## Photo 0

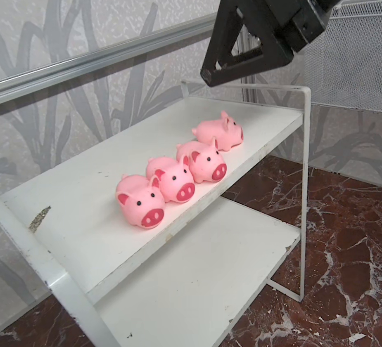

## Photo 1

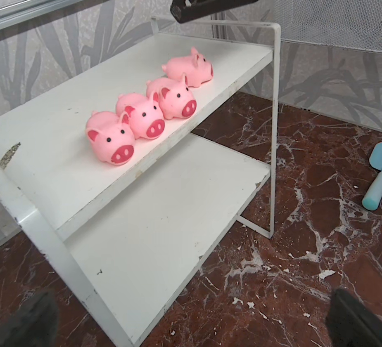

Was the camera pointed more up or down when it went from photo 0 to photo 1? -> Down
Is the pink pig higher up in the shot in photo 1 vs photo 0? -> Yes
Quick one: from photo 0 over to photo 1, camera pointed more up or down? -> Down
